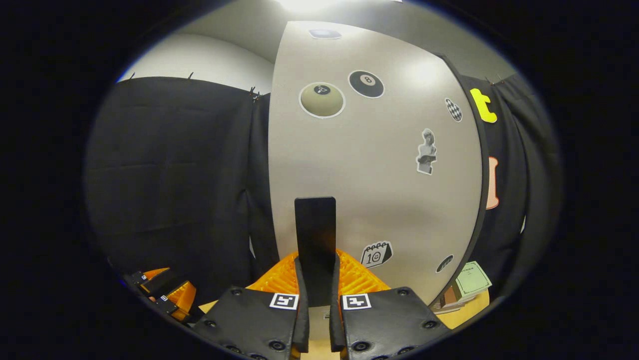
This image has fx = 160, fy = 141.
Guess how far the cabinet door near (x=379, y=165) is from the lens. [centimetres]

14.8 centimetres

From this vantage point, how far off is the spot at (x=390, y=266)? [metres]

0.158 metres

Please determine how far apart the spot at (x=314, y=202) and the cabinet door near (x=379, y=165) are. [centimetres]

8.2 centimetres

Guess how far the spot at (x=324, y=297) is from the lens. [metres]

0.105 metres

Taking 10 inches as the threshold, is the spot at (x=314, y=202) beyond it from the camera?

no

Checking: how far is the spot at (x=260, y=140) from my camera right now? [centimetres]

52.0 centimetres

